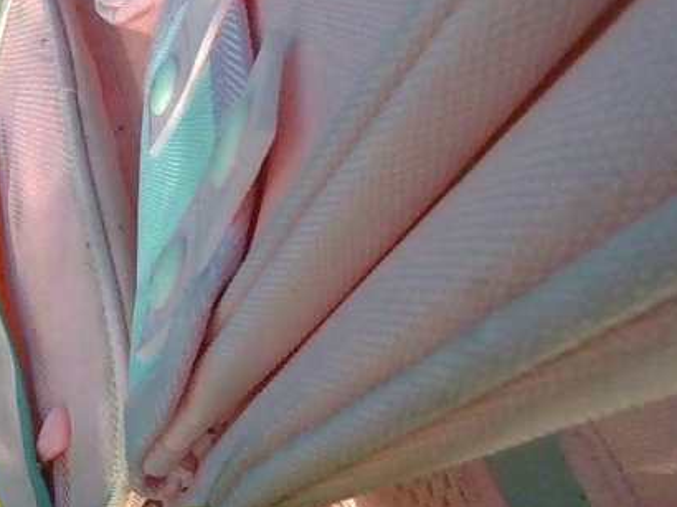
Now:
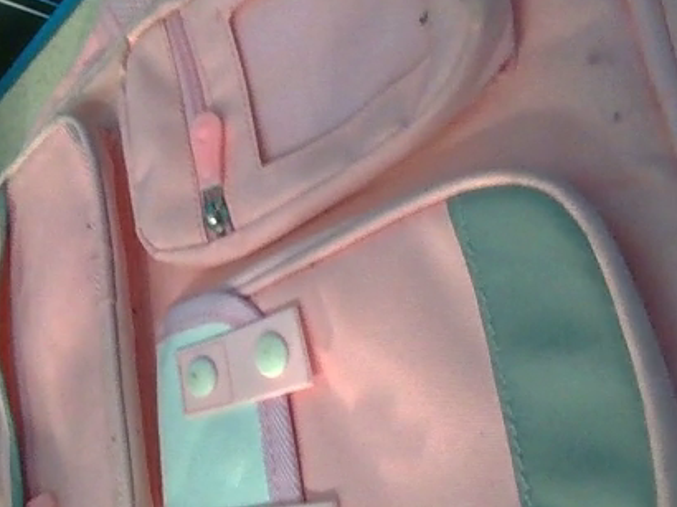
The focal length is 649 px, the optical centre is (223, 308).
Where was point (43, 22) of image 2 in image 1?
out of view
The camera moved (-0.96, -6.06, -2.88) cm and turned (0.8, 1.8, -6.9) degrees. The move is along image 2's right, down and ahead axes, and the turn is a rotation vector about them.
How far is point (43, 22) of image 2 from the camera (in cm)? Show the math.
In image 1: out of view, so can't triangulate
Depth ≈ 55.4 cm
